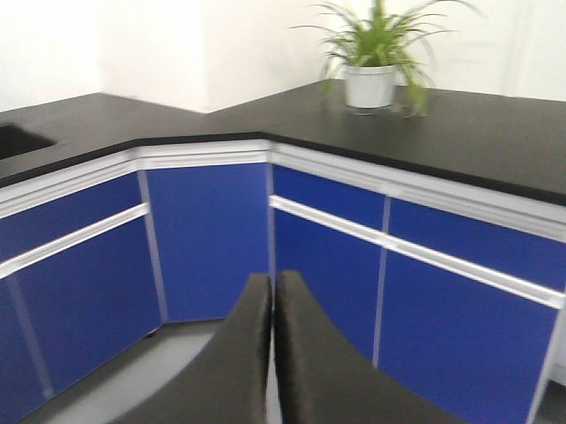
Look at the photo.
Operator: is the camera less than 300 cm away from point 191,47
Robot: yes
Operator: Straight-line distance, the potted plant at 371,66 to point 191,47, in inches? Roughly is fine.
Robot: roughly 22 in
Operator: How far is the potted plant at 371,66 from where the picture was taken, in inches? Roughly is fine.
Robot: About 53 in from the camera.
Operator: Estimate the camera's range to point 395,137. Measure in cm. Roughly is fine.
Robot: About 110 cm.
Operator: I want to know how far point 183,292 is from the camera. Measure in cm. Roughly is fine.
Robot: 145 cm.
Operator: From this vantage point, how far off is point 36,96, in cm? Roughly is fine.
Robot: Maybe 164 cm.
